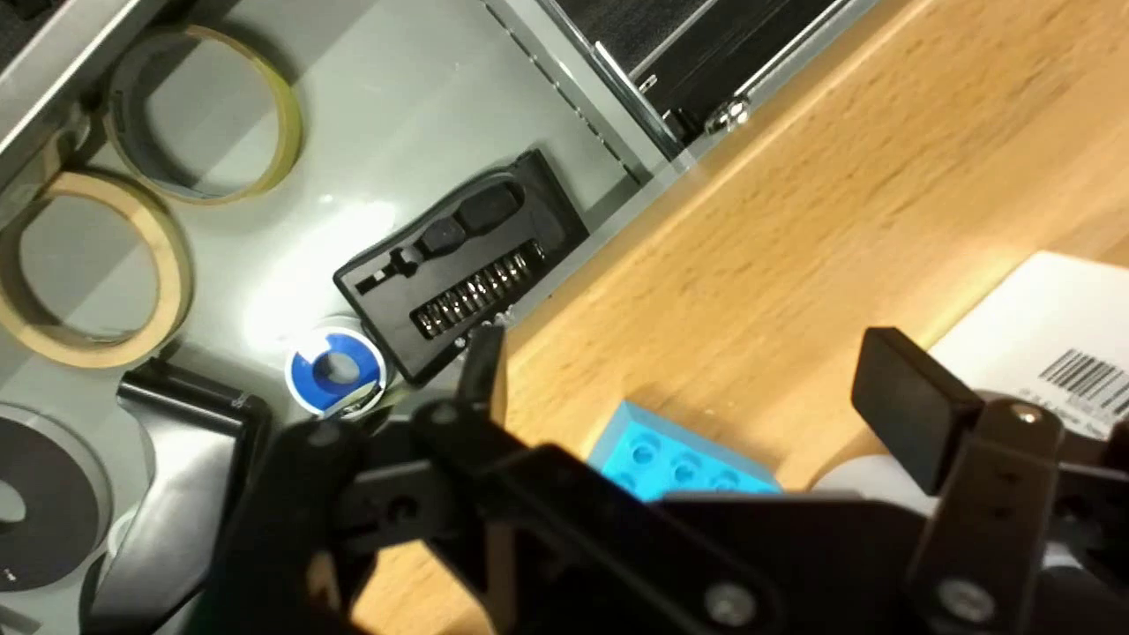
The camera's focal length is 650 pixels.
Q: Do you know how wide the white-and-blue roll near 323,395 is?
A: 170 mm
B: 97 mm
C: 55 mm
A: C
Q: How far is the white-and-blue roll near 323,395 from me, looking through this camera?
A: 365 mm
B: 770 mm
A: A
